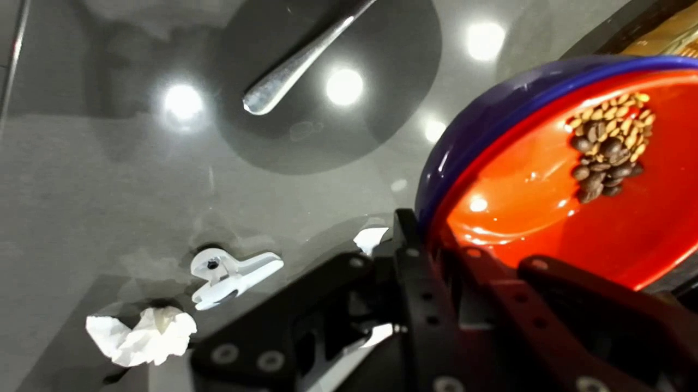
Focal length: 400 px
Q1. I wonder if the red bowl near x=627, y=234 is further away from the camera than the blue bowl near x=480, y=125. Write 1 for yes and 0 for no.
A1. 1

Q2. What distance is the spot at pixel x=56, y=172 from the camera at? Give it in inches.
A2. about 9.5 in

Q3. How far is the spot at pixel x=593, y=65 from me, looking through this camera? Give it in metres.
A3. about 0.119 m

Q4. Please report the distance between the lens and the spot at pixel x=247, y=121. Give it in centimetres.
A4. about 25.9 cm

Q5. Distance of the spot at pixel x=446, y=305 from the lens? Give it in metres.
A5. about 0.095 m

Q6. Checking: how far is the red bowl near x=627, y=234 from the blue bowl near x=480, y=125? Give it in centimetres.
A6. about 11.4 cm

